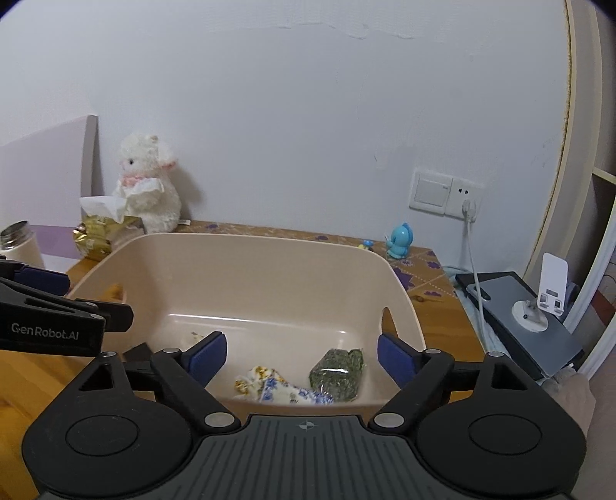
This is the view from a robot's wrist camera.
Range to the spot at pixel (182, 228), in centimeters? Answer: 61.4 cm
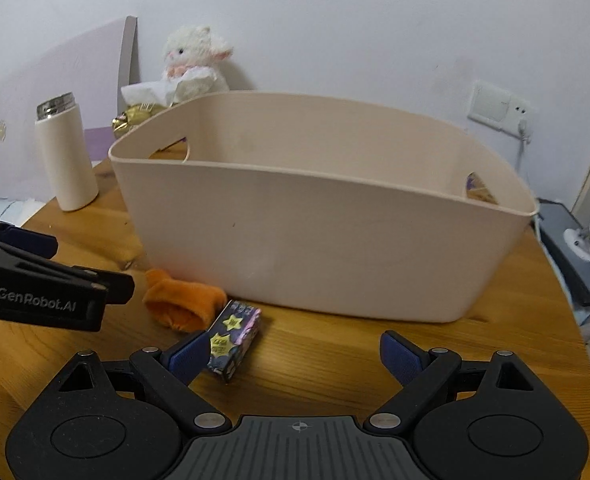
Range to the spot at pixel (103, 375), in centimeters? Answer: 6.4 cm
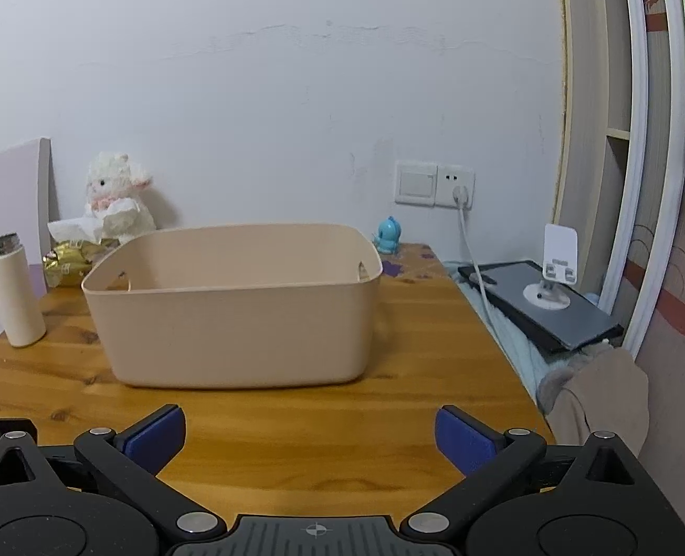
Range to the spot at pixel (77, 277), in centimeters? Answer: 59.1 cm
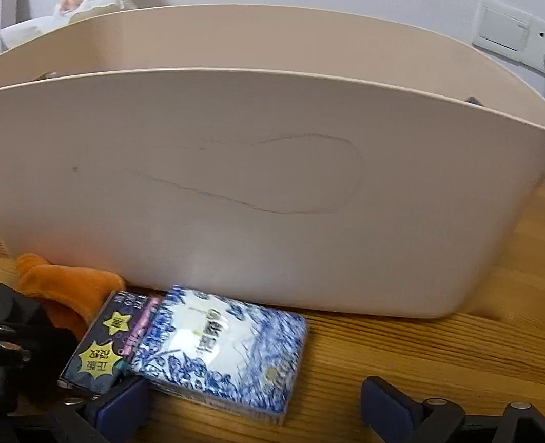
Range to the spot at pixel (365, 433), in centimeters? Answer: 13.8 cm
